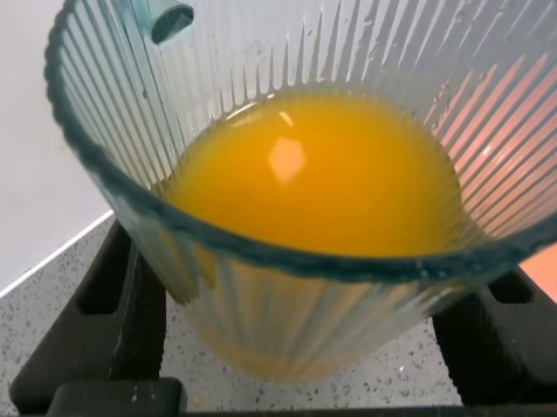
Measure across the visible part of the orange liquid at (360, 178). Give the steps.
Physical span ≈ 7.6 cm
Endpoints: (193, 152), (458, 194)
Span in pixels = √((458 − 193)² + (194 − 152)²) = 268 px
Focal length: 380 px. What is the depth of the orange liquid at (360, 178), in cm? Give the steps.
Distance = focal length × physical span ÷ span in pixels = 380 × 7.6 ÷ 268 = 10.8 cm
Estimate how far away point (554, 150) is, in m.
0.069
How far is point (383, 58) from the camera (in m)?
0.107
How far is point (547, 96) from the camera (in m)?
0.074
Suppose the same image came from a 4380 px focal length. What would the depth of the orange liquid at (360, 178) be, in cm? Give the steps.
Distance = focal length × physical span ÷ span in pixels = 4380 × 7.6 ÷ 268 = 124.2 cm
